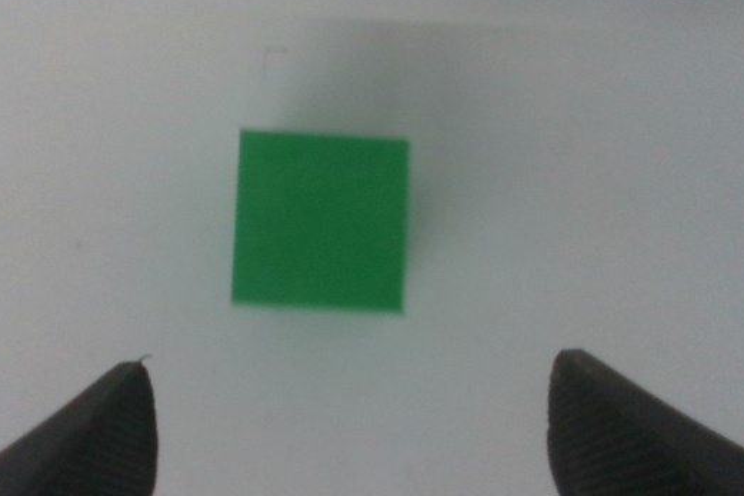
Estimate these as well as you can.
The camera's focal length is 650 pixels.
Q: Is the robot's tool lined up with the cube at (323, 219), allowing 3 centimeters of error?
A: yes
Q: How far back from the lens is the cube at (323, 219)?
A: It's roughly 18.1 centimeters from the lens.
